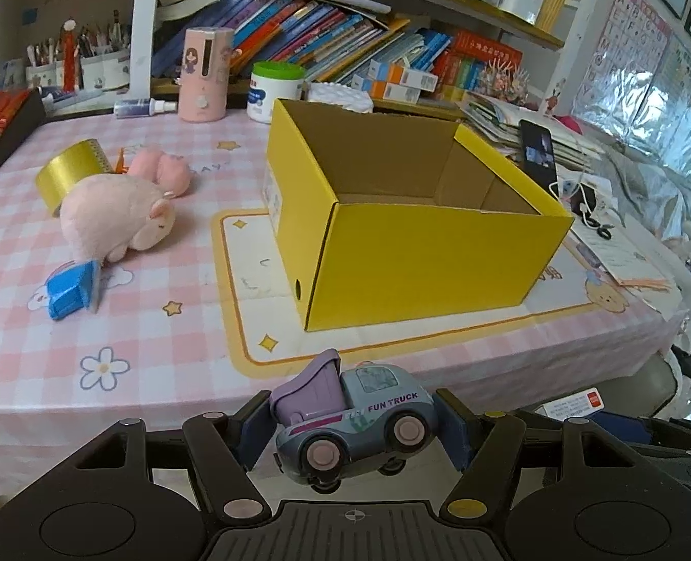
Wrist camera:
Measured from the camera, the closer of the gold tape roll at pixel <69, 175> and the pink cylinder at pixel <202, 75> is the gold tape roll.
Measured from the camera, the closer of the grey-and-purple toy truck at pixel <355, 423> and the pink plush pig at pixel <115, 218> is the grey-and-purple toy truck.
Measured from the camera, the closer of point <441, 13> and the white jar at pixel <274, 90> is the white jar at pixel <274, 90>.
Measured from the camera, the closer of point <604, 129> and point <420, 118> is point <420, 118>.
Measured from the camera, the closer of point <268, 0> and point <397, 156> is point <397, 156>.
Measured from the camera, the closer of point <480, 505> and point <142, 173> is point <480, 505>.
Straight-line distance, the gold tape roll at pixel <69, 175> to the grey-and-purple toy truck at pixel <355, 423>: 34cm.
